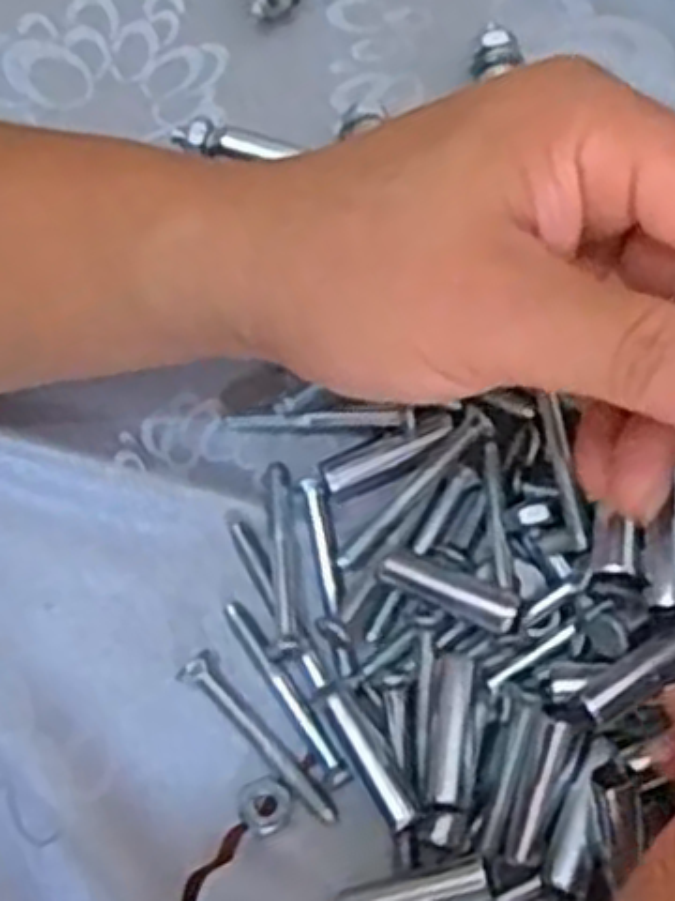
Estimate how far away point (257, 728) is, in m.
0.33
